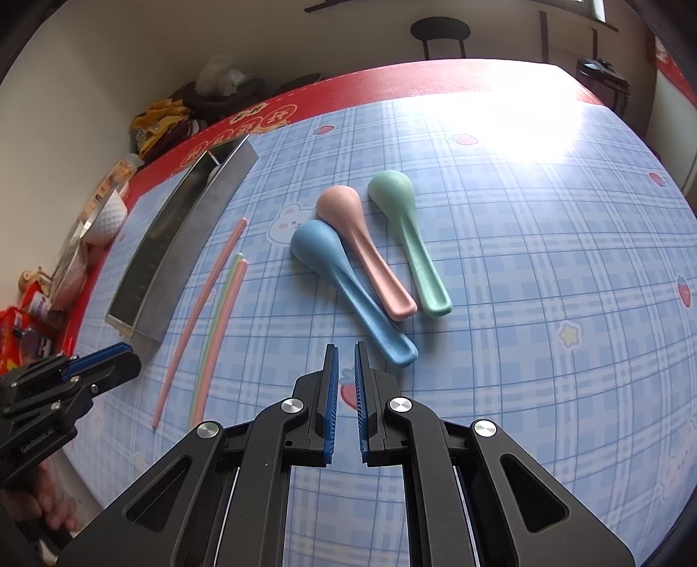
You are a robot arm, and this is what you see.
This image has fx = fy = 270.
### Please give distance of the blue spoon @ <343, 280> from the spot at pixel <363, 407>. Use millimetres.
107 millimetres

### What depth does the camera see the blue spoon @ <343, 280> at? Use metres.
0.179 metres

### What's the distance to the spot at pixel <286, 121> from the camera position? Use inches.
14.7 inches

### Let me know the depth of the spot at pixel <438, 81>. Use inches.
12.2 inches

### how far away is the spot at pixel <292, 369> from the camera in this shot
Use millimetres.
171 millimetres

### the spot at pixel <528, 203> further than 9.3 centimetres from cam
yes

